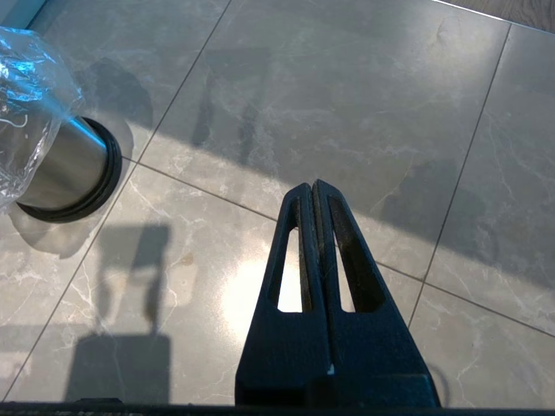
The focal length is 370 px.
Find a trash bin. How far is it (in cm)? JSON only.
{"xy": [4, 149], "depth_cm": 47.2}
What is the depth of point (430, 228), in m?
0.657
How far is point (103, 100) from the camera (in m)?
0.765
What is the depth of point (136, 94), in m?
0.765
